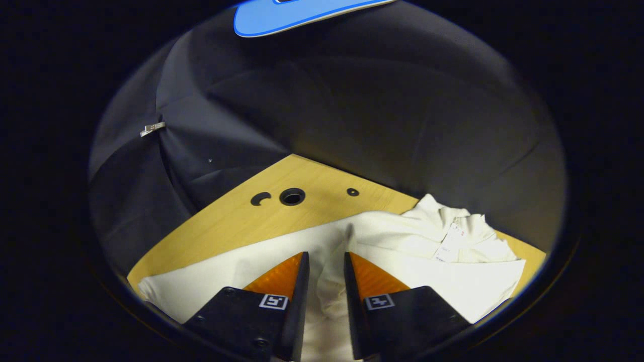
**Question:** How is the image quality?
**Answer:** Fairly dim, slightly soft, with dark vignetted edges.

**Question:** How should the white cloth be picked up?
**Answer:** Pinch a raised fold gently between the fingers and lift slowly so it doesn't snag.

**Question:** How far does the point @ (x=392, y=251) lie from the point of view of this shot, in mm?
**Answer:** ~190mm.

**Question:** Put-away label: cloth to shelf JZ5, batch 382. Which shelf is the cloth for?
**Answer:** The cloth should go to shelf JZ5.

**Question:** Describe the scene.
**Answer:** A gripper with two dark fingers and orange inner parts reaches over a light wooden surface with a white cloth spread across it. Dark fabric hangs behind the surface, and part of a blue object shows at the top. The round fisheye view is surrounded by black.

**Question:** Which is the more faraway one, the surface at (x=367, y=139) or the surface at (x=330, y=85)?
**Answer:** The surface at (x=367, y=139).

